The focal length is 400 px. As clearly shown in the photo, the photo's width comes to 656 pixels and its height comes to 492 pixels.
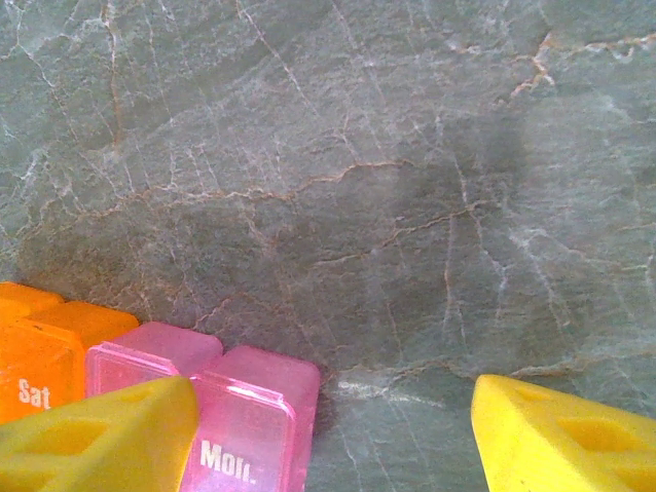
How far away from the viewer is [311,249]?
0.337ft

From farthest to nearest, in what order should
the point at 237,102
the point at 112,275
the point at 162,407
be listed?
the point at 112,275
the point at 237,102
the point at 162,407

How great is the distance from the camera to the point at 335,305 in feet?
0.340

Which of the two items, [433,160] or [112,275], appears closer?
[433,160]

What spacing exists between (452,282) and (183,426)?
69 mm

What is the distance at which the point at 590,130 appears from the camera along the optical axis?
0.264 ft

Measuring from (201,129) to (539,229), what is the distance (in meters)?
0.086

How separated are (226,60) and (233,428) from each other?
90mm

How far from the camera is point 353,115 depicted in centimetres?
9.4

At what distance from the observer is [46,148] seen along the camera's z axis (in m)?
0.121

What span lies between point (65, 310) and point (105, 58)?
2.86 inches

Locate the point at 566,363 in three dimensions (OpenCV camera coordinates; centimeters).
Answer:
(5.4, 2.7, 9.0)

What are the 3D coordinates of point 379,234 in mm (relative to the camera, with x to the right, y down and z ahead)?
(13, -3, 97)

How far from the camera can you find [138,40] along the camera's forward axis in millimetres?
106

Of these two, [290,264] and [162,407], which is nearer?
[162,407]

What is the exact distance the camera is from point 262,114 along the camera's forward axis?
0.328 feet

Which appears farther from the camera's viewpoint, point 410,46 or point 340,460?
point 340,460

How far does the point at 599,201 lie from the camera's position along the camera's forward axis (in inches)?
3.24

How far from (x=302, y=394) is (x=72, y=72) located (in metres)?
0.110

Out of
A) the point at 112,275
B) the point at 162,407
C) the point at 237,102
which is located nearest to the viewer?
the point at 162,407

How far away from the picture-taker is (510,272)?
0.090 metres

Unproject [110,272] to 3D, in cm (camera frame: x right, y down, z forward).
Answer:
(-6.6, 0.8, 12.3)

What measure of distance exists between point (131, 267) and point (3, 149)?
5.7 centimetres
